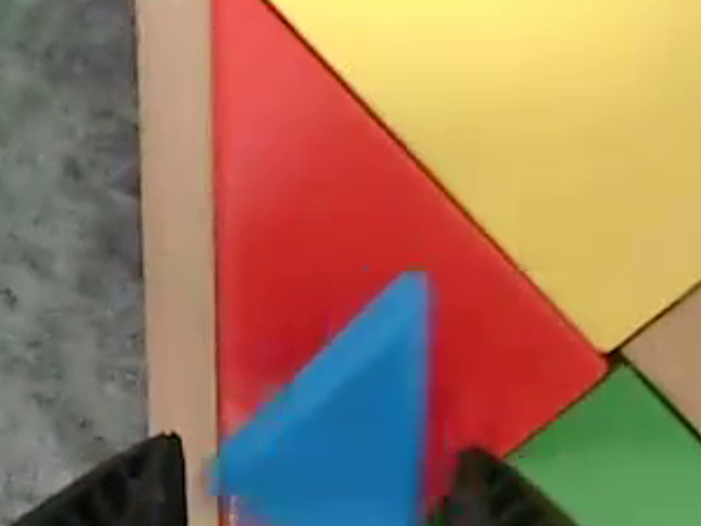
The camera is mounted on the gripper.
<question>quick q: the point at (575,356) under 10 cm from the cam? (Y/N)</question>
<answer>N.</answer>
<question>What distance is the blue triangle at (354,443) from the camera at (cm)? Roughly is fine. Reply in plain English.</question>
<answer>Roughly 14 cm.</answer>
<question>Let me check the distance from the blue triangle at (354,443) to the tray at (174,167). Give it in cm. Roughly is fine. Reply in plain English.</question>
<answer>Roughly 4 cm in a straight line.</answer>
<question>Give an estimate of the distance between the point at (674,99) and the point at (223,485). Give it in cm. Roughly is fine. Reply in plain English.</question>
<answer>Somewhere around 8 cm.</answer>
